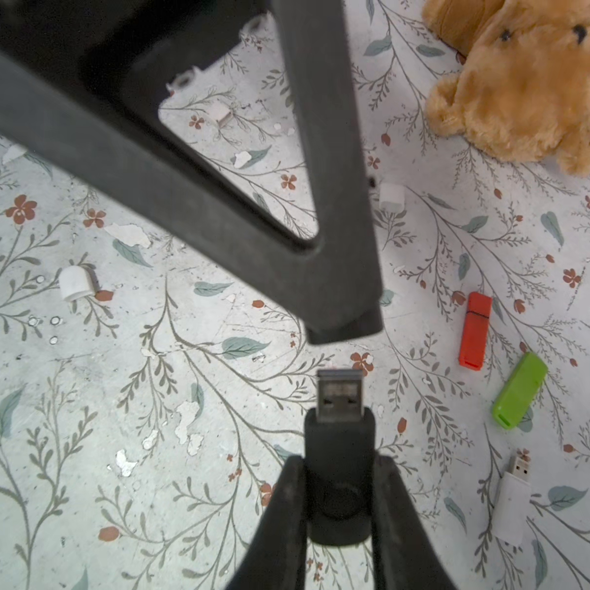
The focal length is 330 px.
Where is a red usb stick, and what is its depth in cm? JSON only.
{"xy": [476, 329], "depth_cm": 25.2}
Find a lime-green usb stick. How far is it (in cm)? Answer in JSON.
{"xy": [519, 391], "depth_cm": 24.4}
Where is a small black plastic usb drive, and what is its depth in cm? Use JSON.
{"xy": [340, 440], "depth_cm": 9.0}
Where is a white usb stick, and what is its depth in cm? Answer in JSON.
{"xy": [512, 504], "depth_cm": 22.1}
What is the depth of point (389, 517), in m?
0.071
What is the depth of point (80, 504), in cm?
19.0
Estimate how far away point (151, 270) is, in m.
0.231
